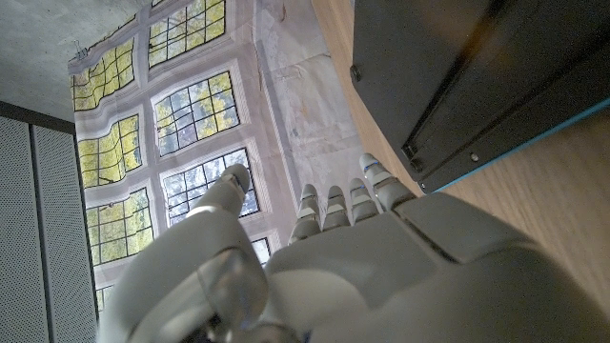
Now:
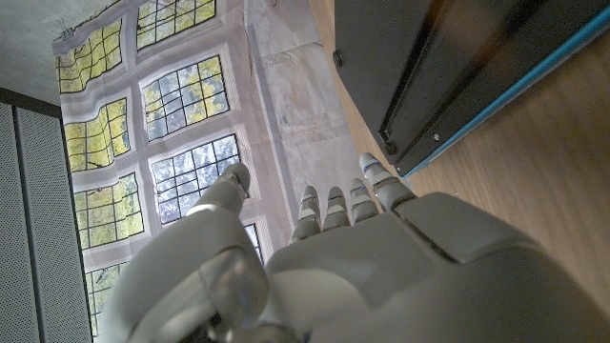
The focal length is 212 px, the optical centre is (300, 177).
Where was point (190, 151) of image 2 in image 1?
[201, 166]
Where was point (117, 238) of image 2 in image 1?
[128, 254]
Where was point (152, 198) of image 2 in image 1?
[164, 213]
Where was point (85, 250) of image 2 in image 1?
[96, 266]
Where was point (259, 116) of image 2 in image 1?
[269, 129]
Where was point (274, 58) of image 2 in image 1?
[284, 72]
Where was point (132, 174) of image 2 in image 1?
[144, 189]
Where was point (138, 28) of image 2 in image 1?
[150, 46]
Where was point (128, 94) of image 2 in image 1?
[140, 111]
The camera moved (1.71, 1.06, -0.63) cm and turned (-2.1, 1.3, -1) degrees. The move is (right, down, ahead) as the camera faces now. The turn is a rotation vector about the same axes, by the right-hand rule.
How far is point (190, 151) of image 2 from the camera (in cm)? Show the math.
In image 1: (201, 166)
Lens distortion: small
Without the rotation = (201, 166) rotated by (2.1, -1.3, 1) degrees = (195, 156)
Parallax in x = 195 - 190 = 5 px, too small to triangulate
Estimated depth: about 59.4 cm
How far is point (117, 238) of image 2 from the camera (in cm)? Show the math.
In image 1: (128, 254)
Lens distortion: small, but non-square pixels can throw off triangulation
Estimated depth: about 65.1 cm
